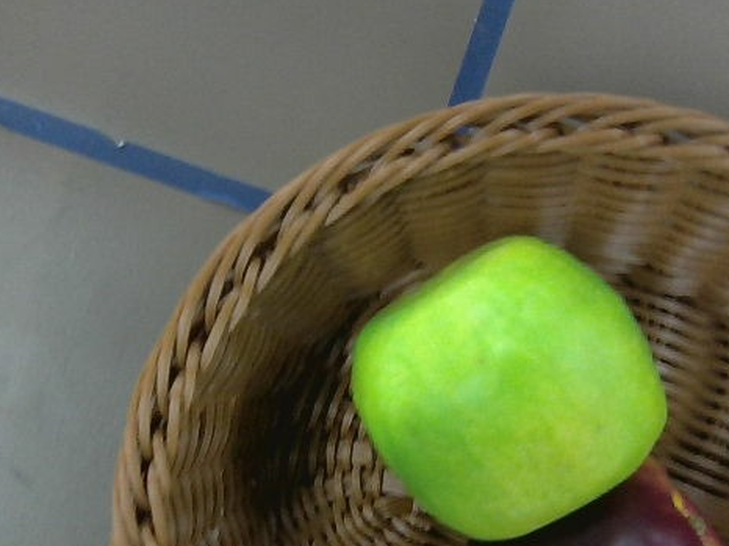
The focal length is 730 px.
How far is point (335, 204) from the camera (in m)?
0.190
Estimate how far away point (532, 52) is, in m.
0.248
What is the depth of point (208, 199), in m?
0.252
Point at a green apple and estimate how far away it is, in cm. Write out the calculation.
Pixel: (509, 395)
Opposite edges: (387, 464), (631, 314)
Span in the image = √((631 - 387)² + (464 - 314)²) = 286 px
True span ≈ 7.6 cm
Depth = focal length · true span / span in the image = 730 · 7.6 / 286 = 19.4 cm
